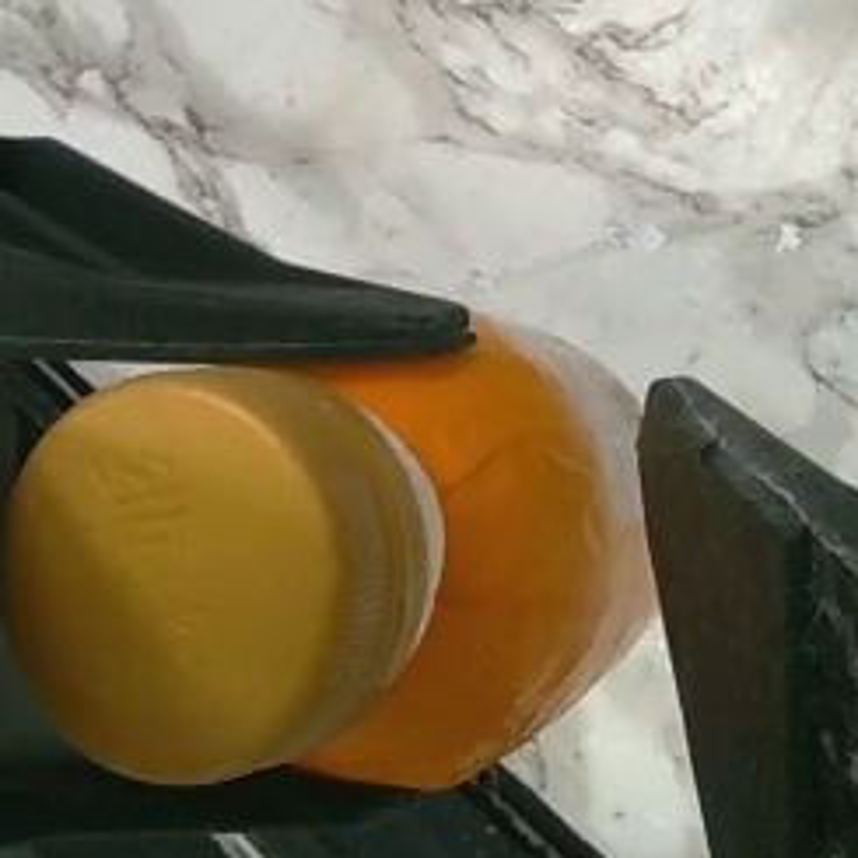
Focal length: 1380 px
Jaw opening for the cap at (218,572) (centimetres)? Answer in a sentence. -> That'd be about 4 centimetres.
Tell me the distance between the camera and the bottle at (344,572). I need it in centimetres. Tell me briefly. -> Roughly 12 centimetres from the viewpoint.
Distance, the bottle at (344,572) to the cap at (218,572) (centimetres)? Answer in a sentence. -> My estimate is 1 centimetre.
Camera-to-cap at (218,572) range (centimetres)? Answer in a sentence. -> The cap at (218,572) sits about 12 centimetres away.
